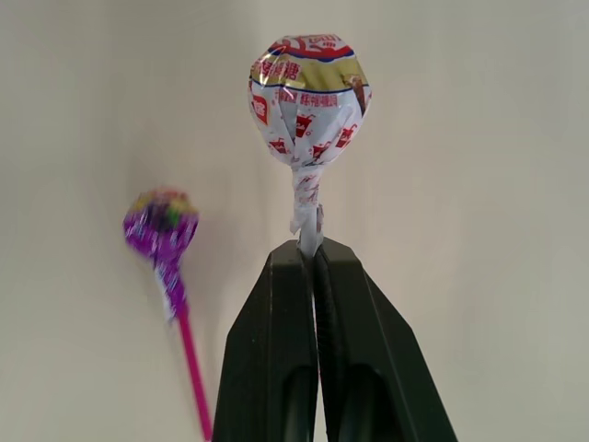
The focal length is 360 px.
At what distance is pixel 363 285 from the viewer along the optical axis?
7.2 cm

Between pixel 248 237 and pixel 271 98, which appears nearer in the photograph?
pixel 271 98

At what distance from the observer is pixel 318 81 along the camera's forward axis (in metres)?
0.079

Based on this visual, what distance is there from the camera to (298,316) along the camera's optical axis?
0.066 metres

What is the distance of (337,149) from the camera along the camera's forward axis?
84 mm

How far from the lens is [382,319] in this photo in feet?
0.219

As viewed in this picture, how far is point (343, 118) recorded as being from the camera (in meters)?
0.081

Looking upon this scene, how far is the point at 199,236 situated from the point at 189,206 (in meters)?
0.017

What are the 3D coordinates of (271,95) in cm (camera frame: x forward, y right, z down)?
(8.1, -0.4, -2.8)

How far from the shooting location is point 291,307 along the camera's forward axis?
67 millimetres

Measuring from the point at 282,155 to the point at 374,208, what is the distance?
0.068 metres

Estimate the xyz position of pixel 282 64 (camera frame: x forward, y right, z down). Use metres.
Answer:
(0.080, -0.001, -0.035)

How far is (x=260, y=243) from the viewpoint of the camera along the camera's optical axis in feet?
0.466

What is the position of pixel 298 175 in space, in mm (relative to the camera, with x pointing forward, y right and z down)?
(87, 2, -11)

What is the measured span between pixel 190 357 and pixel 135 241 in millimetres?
48

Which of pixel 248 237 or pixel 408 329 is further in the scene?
pixel 248 237

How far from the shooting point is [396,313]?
69mm

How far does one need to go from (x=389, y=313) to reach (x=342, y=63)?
5.5 centimetres

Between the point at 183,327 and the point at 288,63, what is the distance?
0.325 ft

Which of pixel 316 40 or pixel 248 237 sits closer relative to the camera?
pixel 316 40
